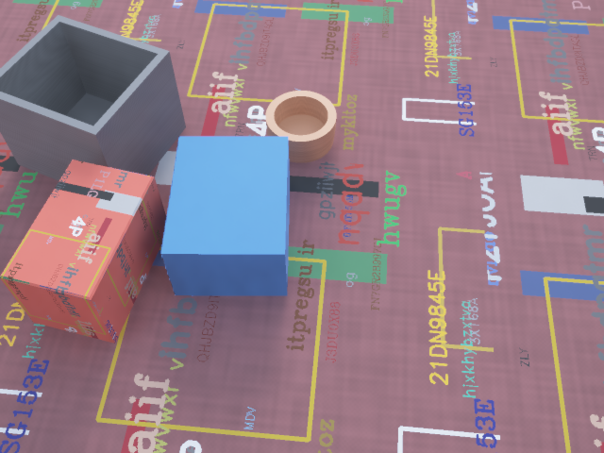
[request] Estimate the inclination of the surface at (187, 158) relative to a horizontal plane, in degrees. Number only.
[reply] 0
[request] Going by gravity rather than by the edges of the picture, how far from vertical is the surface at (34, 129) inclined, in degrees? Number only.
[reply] 0
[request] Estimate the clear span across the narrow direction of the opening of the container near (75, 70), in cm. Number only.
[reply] 5.6
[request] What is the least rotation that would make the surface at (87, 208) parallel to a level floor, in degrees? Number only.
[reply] 0
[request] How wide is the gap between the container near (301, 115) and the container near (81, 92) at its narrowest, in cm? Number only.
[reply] 4.8
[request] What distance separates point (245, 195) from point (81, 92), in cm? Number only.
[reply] 14.9
